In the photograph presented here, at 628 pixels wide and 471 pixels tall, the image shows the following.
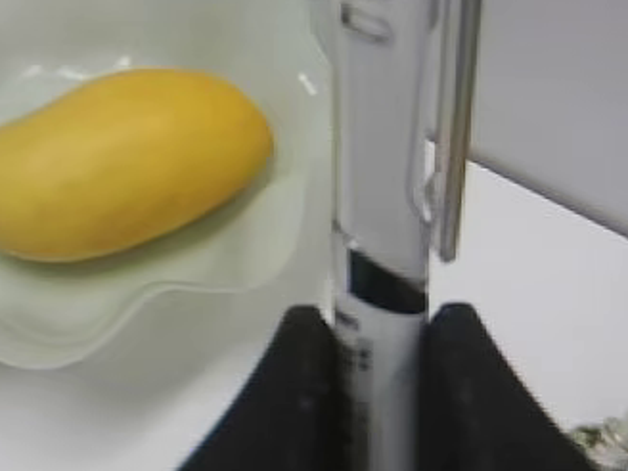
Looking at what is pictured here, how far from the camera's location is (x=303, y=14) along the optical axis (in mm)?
395

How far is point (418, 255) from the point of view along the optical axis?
108 millimetres

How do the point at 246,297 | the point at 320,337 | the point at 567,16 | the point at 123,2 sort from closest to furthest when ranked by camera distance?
1. the point at 320,337
2. the point at 567,16
3. the point at 246,297
4. the point at 123,2

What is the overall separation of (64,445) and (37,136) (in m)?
0.11

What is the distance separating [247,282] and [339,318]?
22.4 cm

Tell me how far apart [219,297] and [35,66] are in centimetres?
14.8

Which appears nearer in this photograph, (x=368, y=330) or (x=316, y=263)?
(x=368, y=330)

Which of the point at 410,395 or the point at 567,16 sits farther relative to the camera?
the point at 567,16

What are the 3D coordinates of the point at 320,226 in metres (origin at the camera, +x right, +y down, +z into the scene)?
(0.003, -0.004, 0.392)

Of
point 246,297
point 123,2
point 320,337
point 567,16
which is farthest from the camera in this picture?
point 123,2

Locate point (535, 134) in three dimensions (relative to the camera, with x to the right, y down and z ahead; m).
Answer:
(0.093, -0.042, 0.389)

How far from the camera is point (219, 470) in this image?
0.08m

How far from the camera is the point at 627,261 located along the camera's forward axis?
385 mm

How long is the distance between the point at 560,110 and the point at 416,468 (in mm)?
275

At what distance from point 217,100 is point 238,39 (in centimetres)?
5.1

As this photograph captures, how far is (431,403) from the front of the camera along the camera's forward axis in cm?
10.5

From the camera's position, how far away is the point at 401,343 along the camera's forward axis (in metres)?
0.11

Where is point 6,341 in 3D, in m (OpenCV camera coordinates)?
(-0.098, 0.034, 0.316)

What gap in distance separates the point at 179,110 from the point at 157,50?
83 millimetres

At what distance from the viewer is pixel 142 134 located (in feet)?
1.16

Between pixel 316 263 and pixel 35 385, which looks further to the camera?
pixel 316 263

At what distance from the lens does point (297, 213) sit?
0.34 meters

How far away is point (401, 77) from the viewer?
9.7cm
